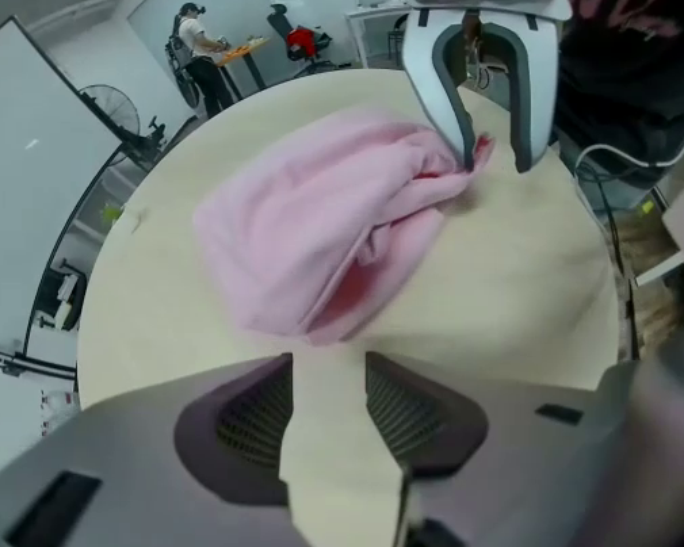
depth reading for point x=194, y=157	37.3 centimeters.
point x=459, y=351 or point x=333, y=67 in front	Point x=459, y=351.
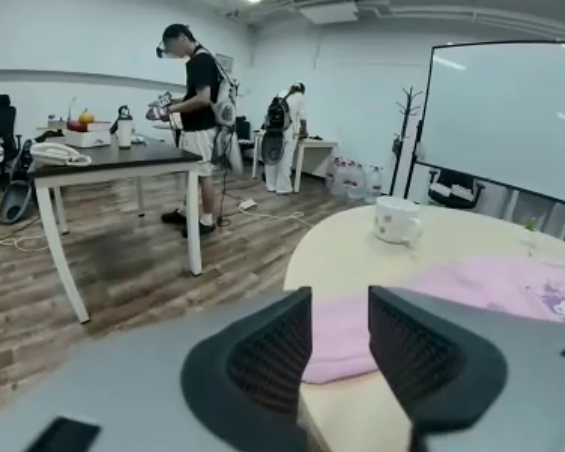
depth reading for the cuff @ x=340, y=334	26.6 centimeters.
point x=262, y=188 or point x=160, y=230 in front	Point x=160, y=230.
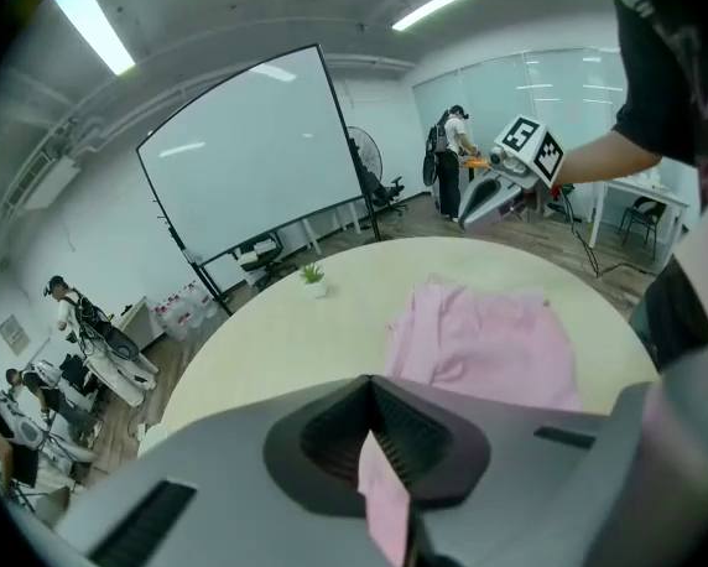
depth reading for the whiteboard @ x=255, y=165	83.0 centimeters.
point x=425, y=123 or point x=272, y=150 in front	Point x=272, y=150.
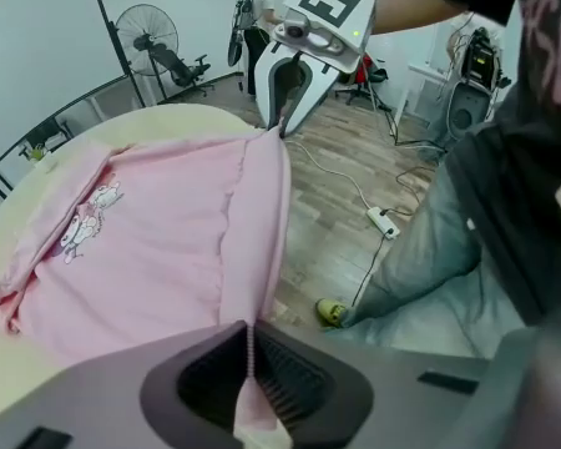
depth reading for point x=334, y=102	241.2 centimeters.
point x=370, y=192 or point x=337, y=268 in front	Point x=337, y=268.
